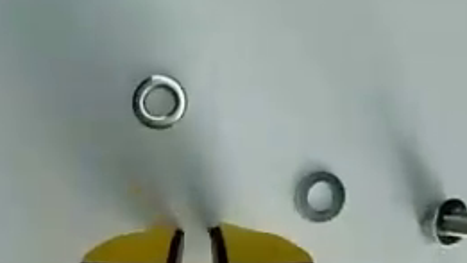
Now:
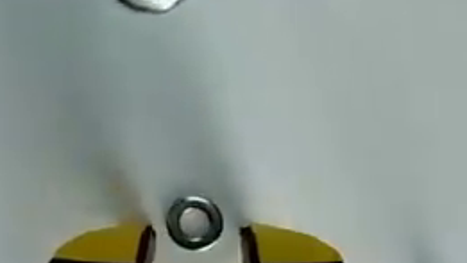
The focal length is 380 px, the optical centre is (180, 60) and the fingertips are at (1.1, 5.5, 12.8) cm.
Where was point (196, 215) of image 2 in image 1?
[160, 94]
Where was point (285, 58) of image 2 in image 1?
out of view
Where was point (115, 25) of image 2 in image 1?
out of view
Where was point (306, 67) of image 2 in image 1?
out of view
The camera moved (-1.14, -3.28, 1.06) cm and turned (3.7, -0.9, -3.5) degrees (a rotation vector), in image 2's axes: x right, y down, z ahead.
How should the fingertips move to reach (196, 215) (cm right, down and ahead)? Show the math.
In image 1: (160, 94)
Lens distortion: too large to triangulate
Estimated depth ≈ 12.4 cm
Right of the camera ≈ 0.5 cm
Down from the camera ≈ 5.4 cm
Offset = (right, down, depth) - fingertips = (0.5, 5.4, 12.4) - (1.1, 5.5, 12.8) = (-0.6, -0.1, -0.4) cm
If I closed now, would that point be between the fingertips? yes
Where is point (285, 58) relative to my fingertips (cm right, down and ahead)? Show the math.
In image 1: out of view, so can't triangulate
Estimated depth ≈ 14.4 cm
Right of the camera = (x - centre x) * depth / focal length = (285 - 180) * 14.4 / 380 = 4.0 cm
Down from the camera = (y - centre y) * depth / focal length = (58 - 60) * 14.4 / 380 = -0.1 cm
Offset = (right, down, depth) - fingertips = (4.0, -0.1, 14.4) - (1.1, 5.5, 12.8) = (2.9, -5.6, 1.6) cm
If I closed now, would that point be between the fingertips? no
